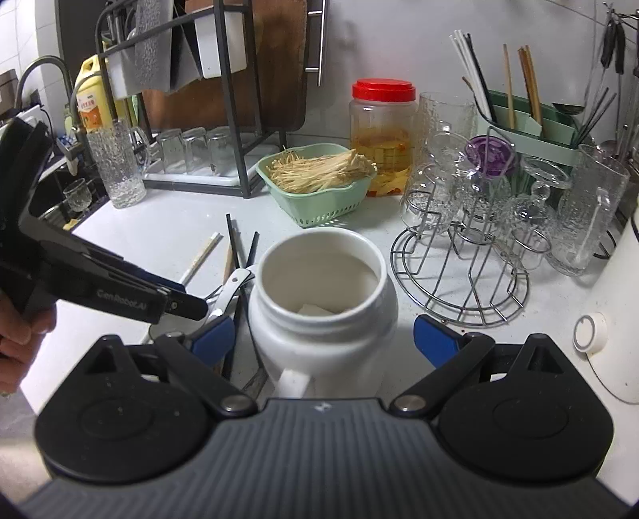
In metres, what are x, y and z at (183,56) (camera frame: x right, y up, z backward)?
(-0.217, 0.295, -0.353)

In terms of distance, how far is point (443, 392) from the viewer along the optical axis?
0.195ft

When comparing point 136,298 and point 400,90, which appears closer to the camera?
point 136,298

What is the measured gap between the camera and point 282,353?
0.460ft

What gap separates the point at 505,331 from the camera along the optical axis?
246mm

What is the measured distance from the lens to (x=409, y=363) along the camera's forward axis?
233 millimetres

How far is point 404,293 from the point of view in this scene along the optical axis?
0.294 metres

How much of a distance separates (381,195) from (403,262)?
6.02 inches

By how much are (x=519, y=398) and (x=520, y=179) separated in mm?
281

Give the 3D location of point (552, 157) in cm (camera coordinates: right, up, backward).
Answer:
(29.9, 11.5, -28.8)

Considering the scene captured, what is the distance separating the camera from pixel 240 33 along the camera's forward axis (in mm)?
336

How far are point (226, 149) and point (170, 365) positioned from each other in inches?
18.00

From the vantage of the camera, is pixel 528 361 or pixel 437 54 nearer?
pixel 528 361

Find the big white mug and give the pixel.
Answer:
[320, 296]

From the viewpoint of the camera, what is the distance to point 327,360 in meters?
0.134

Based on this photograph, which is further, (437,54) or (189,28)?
(437,54)

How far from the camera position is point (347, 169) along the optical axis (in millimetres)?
330

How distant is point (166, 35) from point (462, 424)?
0.511 meters
